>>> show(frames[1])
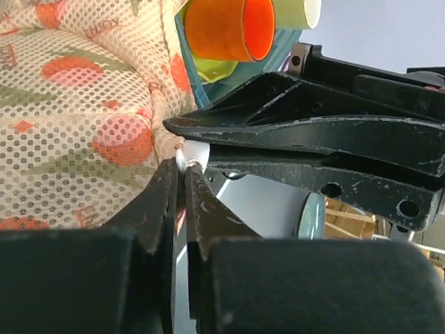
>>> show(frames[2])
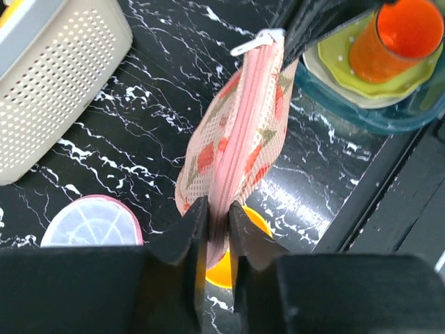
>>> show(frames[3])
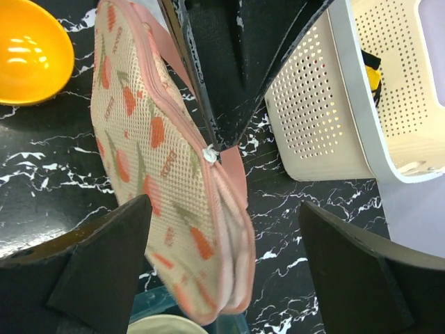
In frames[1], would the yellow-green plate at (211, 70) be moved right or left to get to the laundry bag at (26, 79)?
left
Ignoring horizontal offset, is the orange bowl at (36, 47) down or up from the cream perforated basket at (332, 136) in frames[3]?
up
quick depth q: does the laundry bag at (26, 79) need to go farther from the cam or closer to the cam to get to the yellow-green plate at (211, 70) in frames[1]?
farther
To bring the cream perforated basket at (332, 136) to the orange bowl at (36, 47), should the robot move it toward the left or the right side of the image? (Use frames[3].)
left
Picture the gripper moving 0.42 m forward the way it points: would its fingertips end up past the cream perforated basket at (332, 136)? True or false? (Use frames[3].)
true
